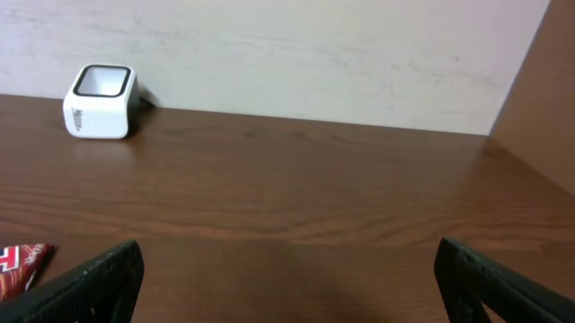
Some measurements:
Stretching a string straight from the camera to each, which of the white barcode scanner or the red packet at (22, 258) needs less string? the red packet
If the camera may only move in a straight line, which of the red packet at (22, 258) or the white barcode scanner is the longer trip to bump? the white barcode scanner
With a gradient filter shading the lower part of the frame, which of the red packet at (22, 258) or the white barcode scanner receives heavier shading? the red packet
